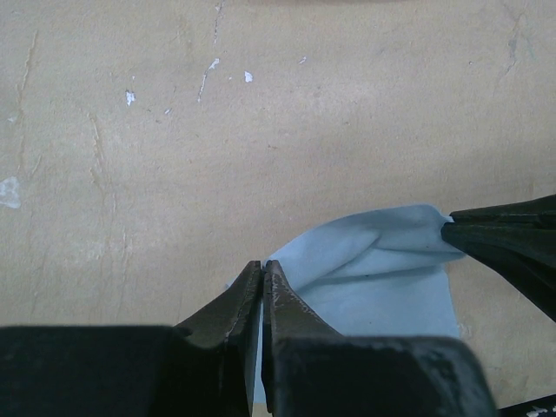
Q1. Camera distance of the spot at (x=271, y=16)? Measure in mm.
A1. approximately 214 millimetres

Q2. Camera distance of the spot at (x=195, y=184)? Measure in mm.
A2. approximately 199 millimetres

Q3. Camera distance of the spot at (x=436, y=229)? Measure in mm.
A3. approximately 168 millimetres

Q4. Camera distance of the spot at (x=313, y=141)? Measure in mm.
A4. approximately 210 millimetres

Q5. Camera distance of the spot at (x=445, y=327)? Measure in mm.
A5. approximately 209 millimetres

